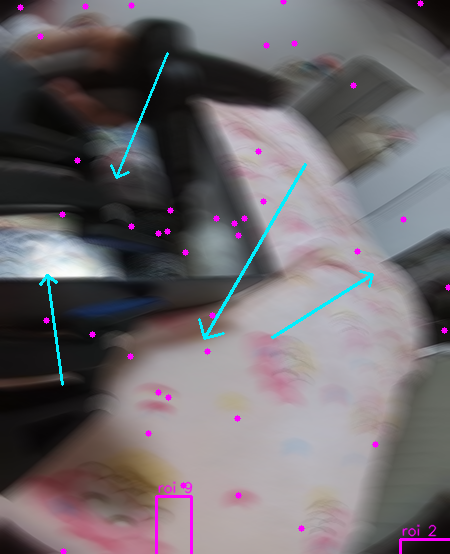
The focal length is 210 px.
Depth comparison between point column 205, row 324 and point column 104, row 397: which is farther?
point column 205, row 324
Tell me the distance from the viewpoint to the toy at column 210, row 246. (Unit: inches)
roughly 7.8 inches
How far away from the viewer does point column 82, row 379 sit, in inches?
roughly 2.4 inches
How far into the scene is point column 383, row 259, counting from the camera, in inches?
roughly 28.2 inches
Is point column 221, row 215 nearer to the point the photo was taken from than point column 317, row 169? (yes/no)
yes
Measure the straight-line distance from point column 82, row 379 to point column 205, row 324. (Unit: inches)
roughly 6.0 inches
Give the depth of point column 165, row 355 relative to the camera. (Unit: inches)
roughly 6.6 inches
